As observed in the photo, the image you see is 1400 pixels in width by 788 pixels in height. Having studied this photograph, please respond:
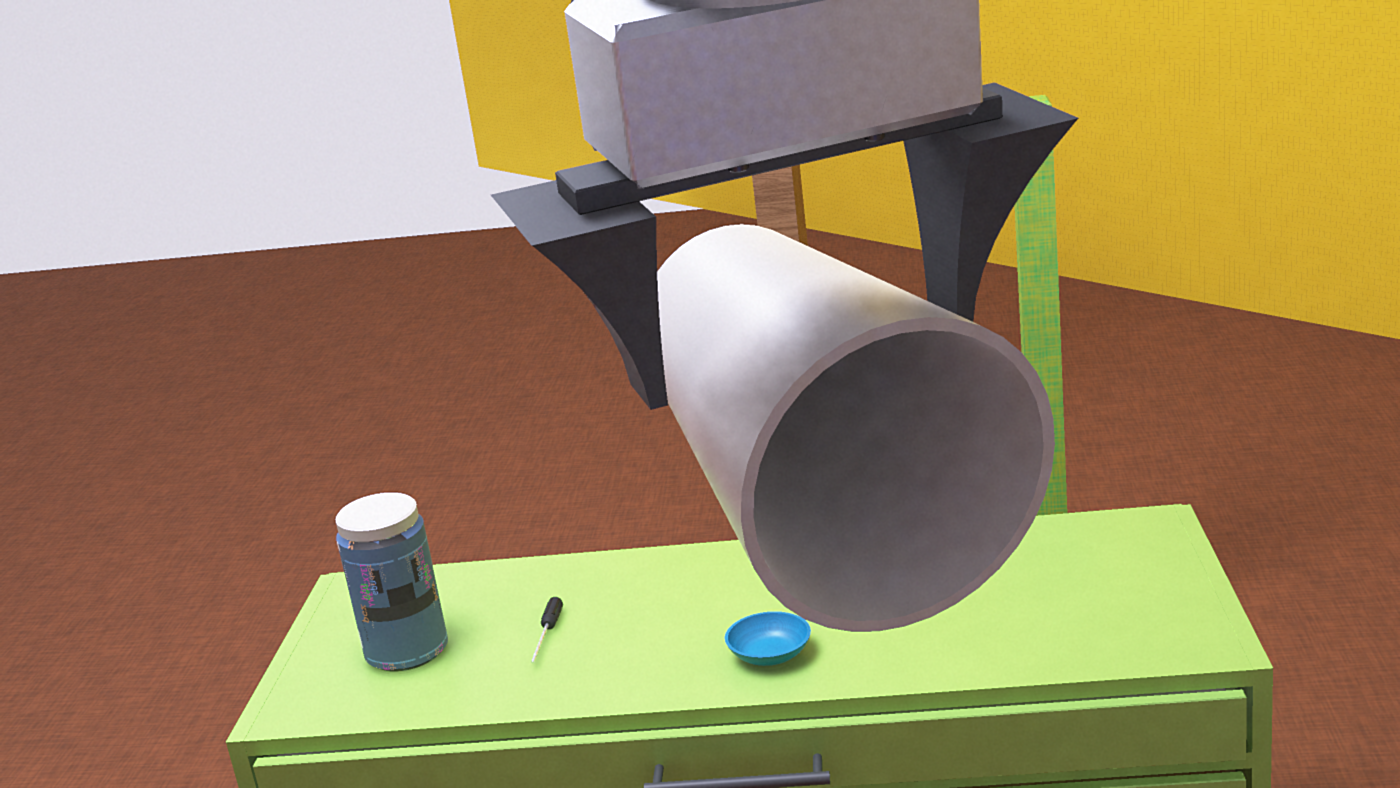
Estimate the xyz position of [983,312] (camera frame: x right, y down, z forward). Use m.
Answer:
(0.611, -0.176, 3.406)

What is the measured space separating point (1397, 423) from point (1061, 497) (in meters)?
0.96

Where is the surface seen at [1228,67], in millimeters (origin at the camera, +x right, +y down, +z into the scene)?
(1028, -635, 3076)

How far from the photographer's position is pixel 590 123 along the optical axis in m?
0.37

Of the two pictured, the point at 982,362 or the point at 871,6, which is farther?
the point at 982,362

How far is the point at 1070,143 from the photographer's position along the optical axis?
3.42 meters

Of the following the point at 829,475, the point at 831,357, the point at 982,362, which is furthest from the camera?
the point at 829,475

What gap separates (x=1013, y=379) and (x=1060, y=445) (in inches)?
66.62

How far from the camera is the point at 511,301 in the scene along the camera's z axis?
3879 mm

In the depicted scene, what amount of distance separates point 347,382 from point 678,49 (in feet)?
10.64

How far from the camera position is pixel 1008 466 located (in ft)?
1.25

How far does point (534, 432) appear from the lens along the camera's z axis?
3095 mm

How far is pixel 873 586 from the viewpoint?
1.255 ft

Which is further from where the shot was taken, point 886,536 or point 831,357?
point 886,536

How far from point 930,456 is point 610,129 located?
0.12 meters

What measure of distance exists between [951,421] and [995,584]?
3.716ft

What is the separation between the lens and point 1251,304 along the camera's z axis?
321.7 cm

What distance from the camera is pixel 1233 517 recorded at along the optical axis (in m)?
2.44

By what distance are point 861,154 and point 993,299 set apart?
0.63 metres

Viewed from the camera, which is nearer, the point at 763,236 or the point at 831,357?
the point at 831,357

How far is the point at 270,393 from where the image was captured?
11.427 ft

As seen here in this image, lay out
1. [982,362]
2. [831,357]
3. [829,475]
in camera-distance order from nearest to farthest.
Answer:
[831,357] → [982,362] → [829,475]

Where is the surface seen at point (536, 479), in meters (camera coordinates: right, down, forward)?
(-0.299, 0.156, 2.889)
